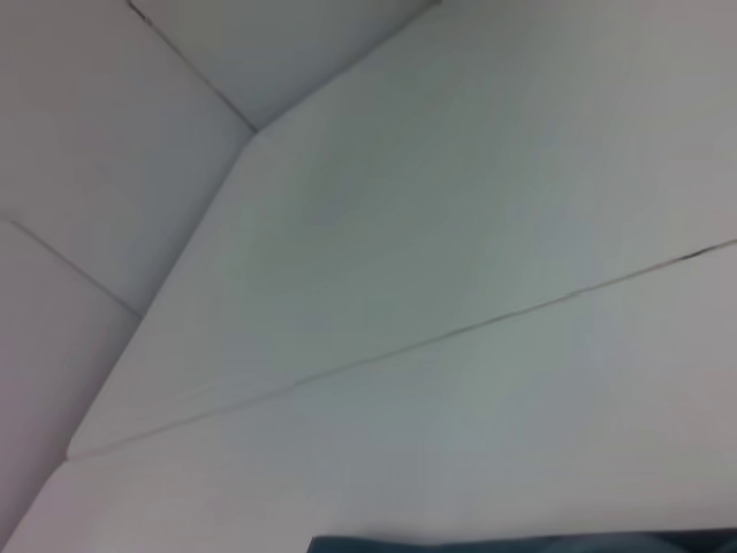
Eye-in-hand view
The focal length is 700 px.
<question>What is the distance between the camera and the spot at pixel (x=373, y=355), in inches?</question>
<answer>19</answer>
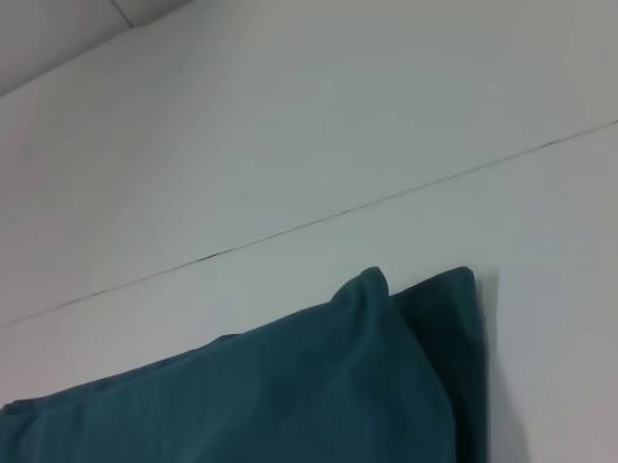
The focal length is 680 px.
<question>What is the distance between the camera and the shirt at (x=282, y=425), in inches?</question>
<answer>13</answer>
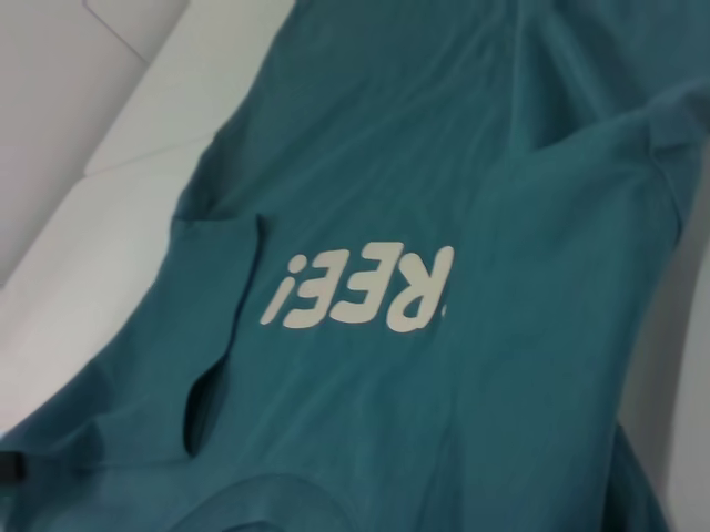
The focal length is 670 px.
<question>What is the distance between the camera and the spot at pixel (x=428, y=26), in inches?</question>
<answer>20</answer>
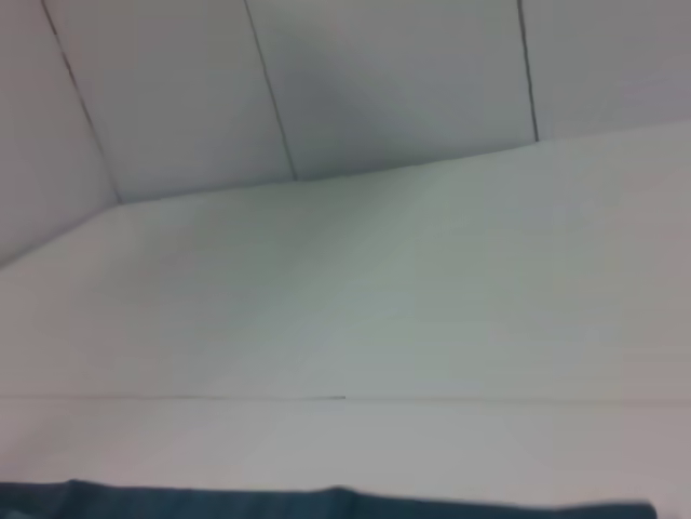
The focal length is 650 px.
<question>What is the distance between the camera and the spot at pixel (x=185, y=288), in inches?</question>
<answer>30</answer>
